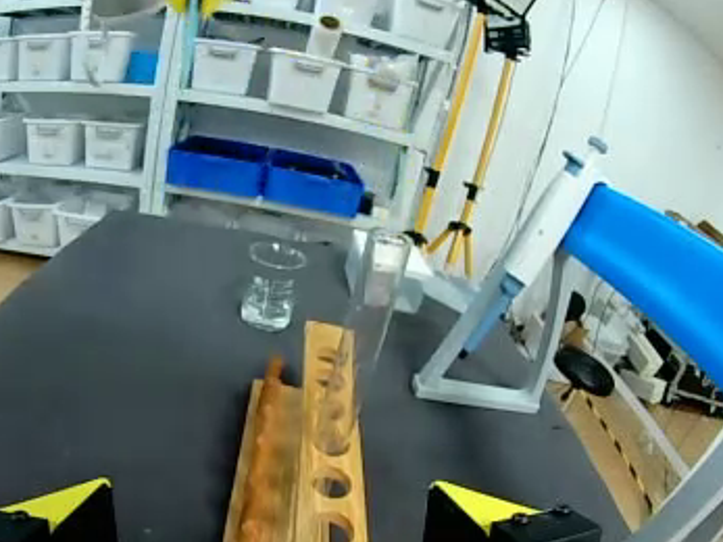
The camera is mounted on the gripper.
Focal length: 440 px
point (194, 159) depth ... 172 centimetres
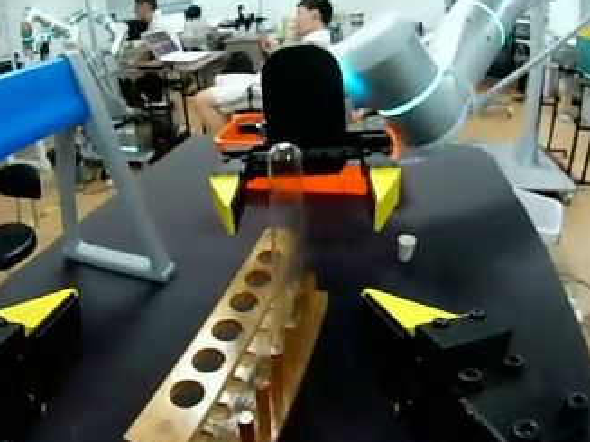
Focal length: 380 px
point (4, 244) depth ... 112 centimetres
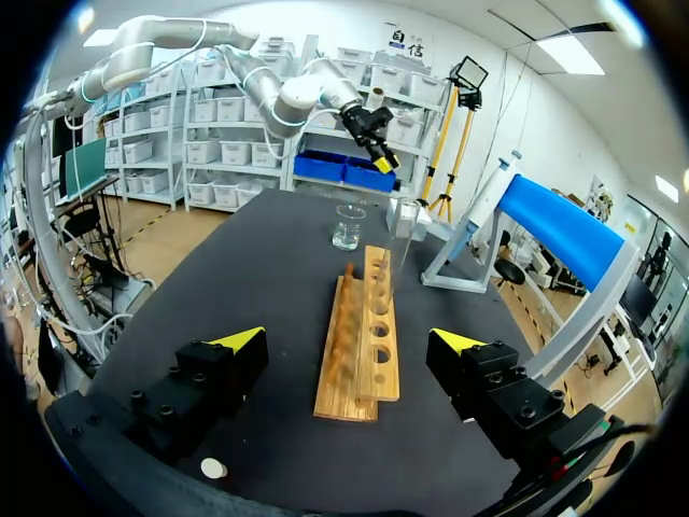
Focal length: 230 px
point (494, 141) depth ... 198 centimetres
